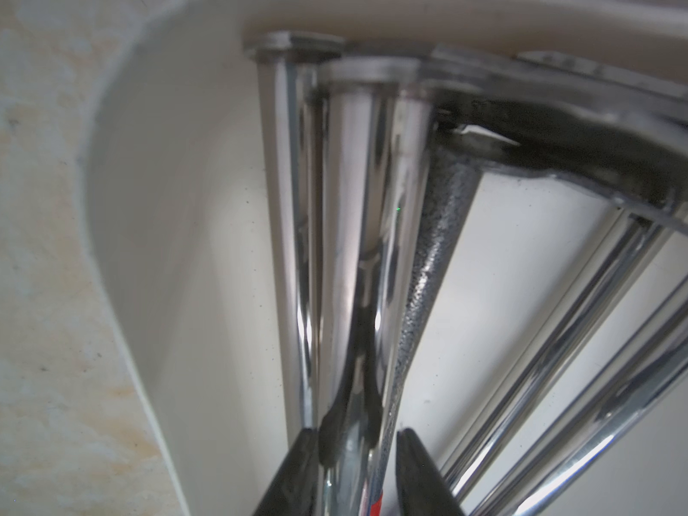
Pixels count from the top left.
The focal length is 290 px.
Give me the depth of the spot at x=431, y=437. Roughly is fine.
It's 8 in away.

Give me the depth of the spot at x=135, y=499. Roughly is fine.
It's 9 in away.

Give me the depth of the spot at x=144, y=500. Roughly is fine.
It's 9 in away.

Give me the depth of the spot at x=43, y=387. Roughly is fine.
It's 7 in away.

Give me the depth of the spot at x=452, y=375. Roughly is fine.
It's 7 in away.

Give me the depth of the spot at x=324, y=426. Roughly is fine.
It's 4 in away.

